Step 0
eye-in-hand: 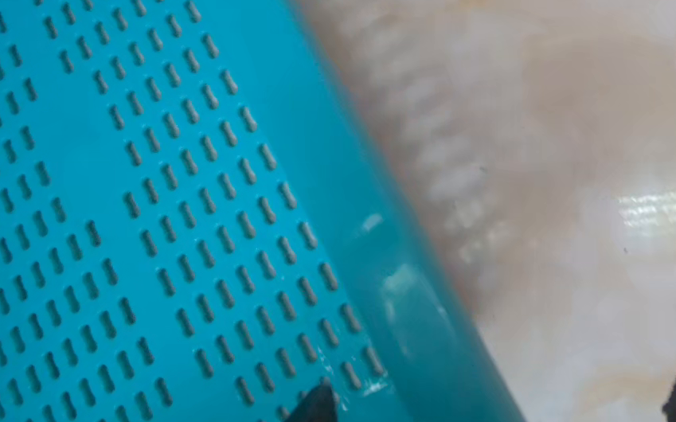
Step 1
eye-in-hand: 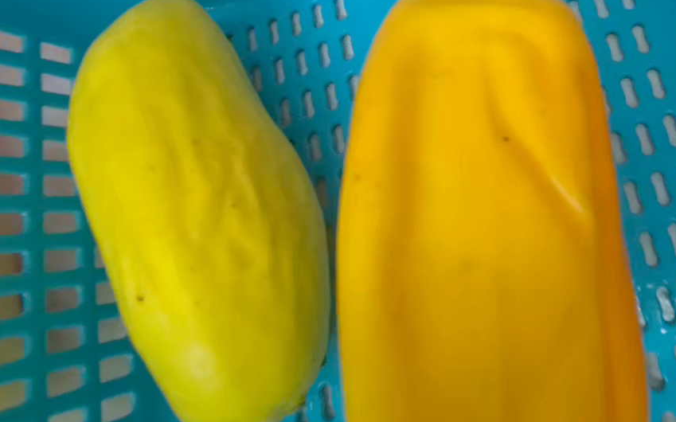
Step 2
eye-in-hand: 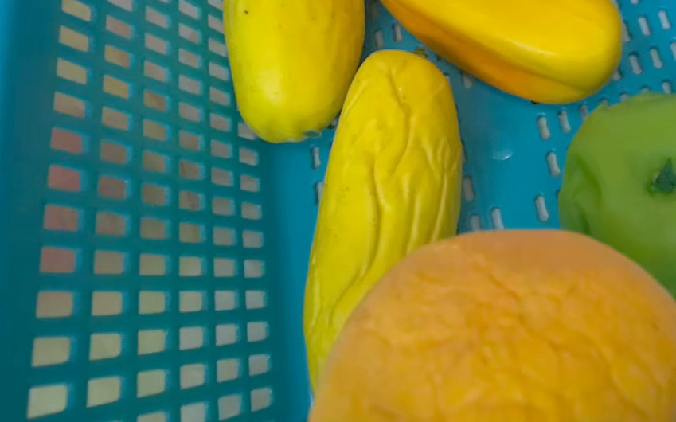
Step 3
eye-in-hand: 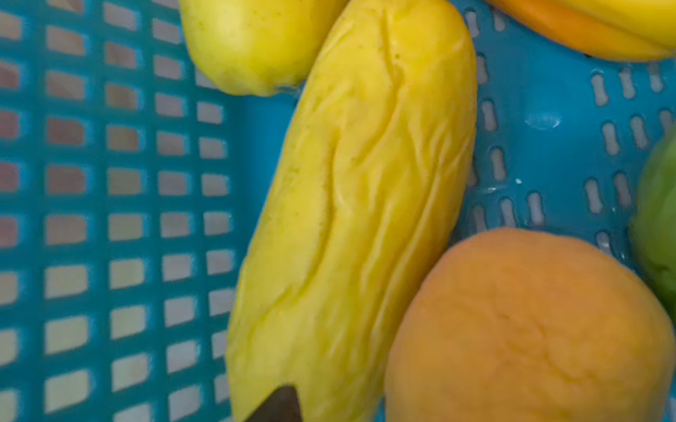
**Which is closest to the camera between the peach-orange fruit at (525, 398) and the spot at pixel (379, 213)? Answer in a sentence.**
The peach-orange fruit at (525, 398) is closer.

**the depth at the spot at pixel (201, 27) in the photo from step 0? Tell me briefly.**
Roughly 8.3 inches.

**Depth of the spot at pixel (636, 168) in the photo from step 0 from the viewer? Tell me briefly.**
6.1 inches.

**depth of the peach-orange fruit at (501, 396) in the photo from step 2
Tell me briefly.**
2.7 inches from the camera.

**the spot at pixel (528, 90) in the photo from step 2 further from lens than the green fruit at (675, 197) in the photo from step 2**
yep

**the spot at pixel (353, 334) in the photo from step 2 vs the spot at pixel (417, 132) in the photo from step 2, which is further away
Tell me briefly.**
The spot at pixel (417, 132) in the photo from step 2.

